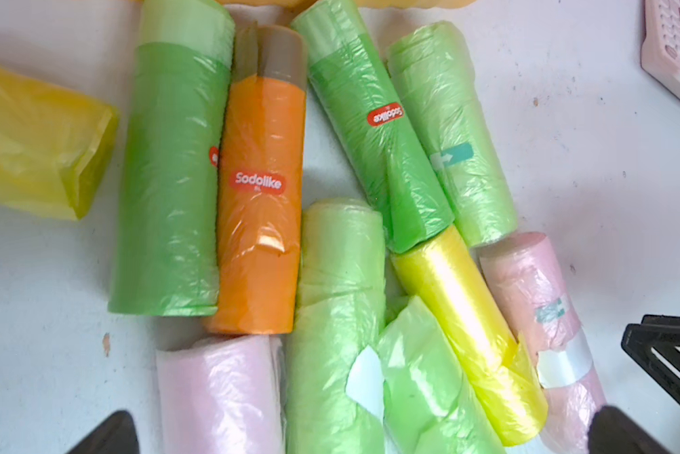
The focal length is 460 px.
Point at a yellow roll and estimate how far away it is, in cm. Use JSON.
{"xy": [439, 273], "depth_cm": 26.6}
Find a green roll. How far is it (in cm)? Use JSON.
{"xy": [163, 267], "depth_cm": 19.5}
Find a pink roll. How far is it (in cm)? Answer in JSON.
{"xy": [217, 381], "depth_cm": 19.1}
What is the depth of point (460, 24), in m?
0.368
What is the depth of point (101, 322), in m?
0.213
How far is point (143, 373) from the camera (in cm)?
21.7
